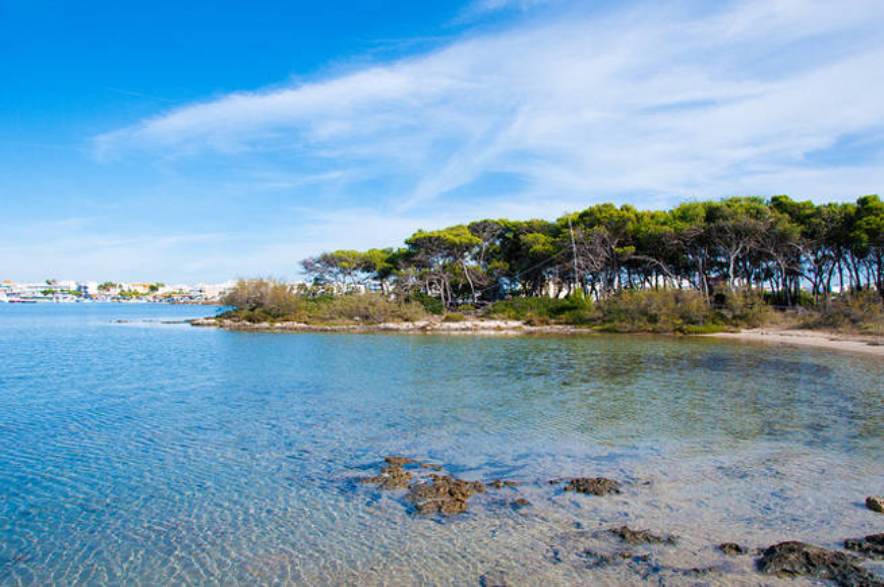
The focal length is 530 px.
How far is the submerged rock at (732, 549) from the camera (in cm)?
564.1
